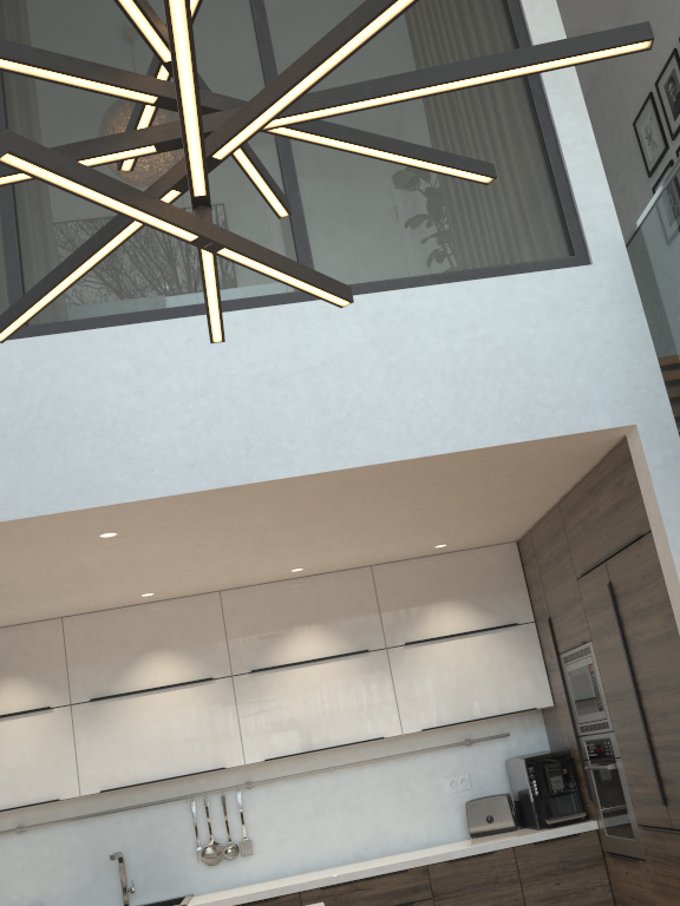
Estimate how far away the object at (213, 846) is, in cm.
572.0
